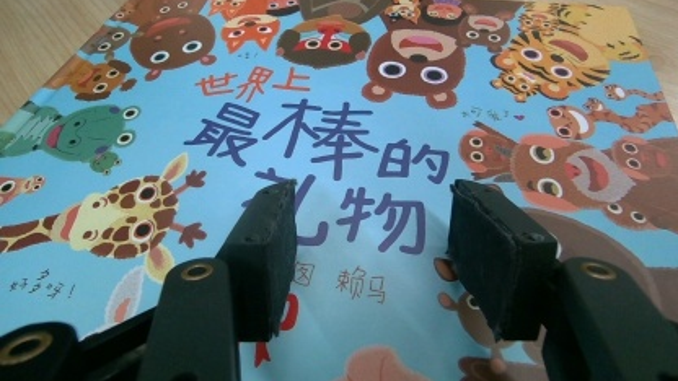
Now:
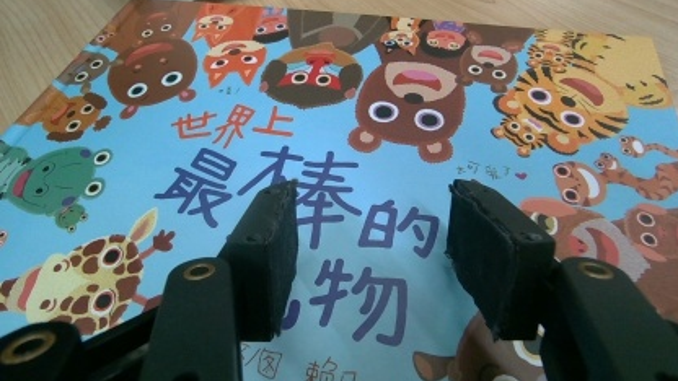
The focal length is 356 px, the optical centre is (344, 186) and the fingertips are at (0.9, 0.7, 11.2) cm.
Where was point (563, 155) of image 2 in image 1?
[555, 100]
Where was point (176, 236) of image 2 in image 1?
[208, 175]
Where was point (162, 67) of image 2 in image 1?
[181, 37]
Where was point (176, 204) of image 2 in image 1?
[205, 148]
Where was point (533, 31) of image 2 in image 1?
[523, 3]
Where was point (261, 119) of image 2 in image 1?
[280, 78]
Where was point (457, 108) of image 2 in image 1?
[458, 65]
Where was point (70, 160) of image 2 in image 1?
[100, 116]
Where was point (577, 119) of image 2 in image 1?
[566, 72]
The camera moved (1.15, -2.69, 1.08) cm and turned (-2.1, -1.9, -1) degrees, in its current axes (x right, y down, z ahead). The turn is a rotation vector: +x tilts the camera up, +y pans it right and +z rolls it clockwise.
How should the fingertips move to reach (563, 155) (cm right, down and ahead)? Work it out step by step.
Match in image 1: (555, 100)
Lens distortion: small
Corrected for the turn = (555, 100) rotated by (2.1, 1.9, 1) degrees = (575, 88)
Shift in y = 88 - 155 = -67 px
Pixels from centre = 88 - 186 = -98 px
Depth = (focal length × move down - pixels from centre × move ahead) / shift = (356 × (-2.69) - (-98) × 1.08) / (-67) = (-957.64 - (-105.84)) / (-67) = -851.8 / (-67) = 12.7 cm
Right of the camera = (x - centre x) × depth / focal length = (563 - 344) × 12.7 / 356 = 7.8 cm
Down from the camera = (y - centre y) × depth / focal length = (155 - 186) × 12.7 / 356 = -1.1 cm
From the fingertips = (right, down, depth) - fingertips = (7.8, -1.1, 12.7) - (0.9, 0.7, 11.2) = (6.9, -1.8, 1.5) cm
Between the fingers? no
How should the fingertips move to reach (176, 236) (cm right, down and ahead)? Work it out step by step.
Match in image 1: (208, 175)
Lens distortion: small
Corrected for the turn = (208, 175) rotated by (2.1, 1.9, 1) degrees = (221, 160)
Shift in y = 160 - 236 = -76 px
Pixels from centre = 160 - 186 = -26 px
Depth = (focal length × move down - pixels from centre × move ahead) / shift = (356 × (-2.69) - (-26) × 1.08) / (-76) = (-957.64 - (-28.08)) / (-76) = -929.56 / (-76) = 12.2 cm
Right of the camera = (x - centre x) × depth / focal length = (176 - 344) × 12.2 / 356 = -5.8 cm
Down from the camera = (y - centre y) × depth / focal length = (236 - 186) × 12.2 / 356 = 1.7 cm
From the fingertips = (right, down, depth) - fingertips = (-5.8, 1.7, 12.2) - (0.9, 0.7, 11.2) = (-6.7, 1.0, 1.0) cm
Between the fingers? no
